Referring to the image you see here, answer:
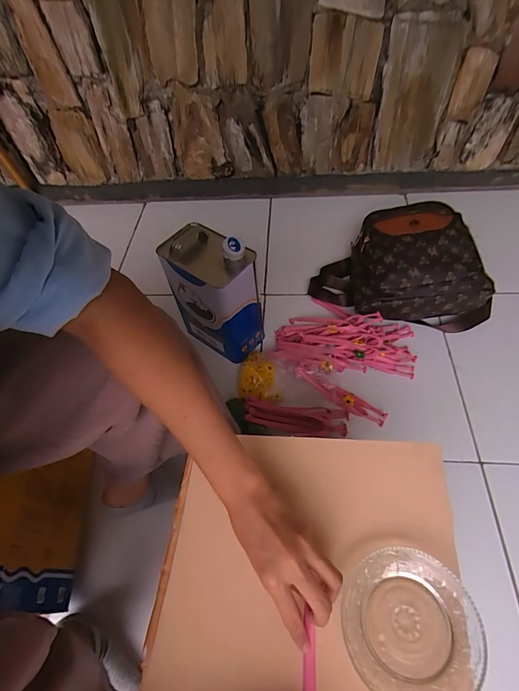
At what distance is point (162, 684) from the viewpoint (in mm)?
305

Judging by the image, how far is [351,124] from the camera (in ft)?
2.989

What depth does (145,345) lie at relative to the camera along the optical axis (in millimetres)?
278

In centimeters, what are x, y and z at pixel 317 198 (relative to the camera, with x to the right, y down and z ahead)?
(16.6, -42.6, 103.7)

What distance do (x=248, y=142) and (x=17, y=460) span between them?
0.893 metres

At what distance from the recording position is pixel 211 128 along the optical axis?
922 mm

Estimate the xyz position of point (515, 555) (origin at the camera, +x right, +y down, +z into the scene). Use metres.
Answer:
(0.395, 0.325, 0.555)

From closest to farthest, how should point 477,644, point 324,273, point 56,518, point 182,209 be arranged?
point 477,644 < point 56,518 < point 324,273 < point 182,209

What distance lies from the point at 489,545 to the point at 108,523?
0.618 m

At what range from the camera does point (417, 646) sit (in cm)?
31.1

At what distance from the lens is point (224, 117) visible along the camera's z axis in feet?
2.940

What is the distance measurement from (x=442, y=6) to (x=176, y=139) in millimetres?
639

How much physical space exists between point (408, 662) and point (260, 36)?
1090mm

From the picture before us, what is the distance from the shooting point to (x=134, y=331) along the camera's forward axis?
27.4 cm

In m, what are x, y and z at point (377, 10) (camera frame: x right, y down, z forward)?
(0.234, -0.666, 0.712)

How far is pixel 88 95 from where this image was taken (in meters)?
0.875

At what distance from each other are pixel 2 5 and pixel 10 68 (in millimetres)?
128

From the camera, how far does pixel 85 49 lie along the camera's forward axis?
2.635ft

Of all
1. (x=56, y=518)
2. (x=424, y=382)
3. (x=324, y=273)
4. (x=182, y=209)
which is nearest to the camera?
(x=56, y=518)

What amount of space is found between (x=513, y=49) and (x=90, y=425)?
3.517 feet

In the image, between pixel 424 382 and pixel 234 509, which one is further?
pixel 424 382

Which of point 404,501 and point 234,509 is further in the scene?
point 404,501

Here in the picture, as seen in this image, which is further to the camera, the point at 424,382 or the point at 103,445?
the point at 424,382
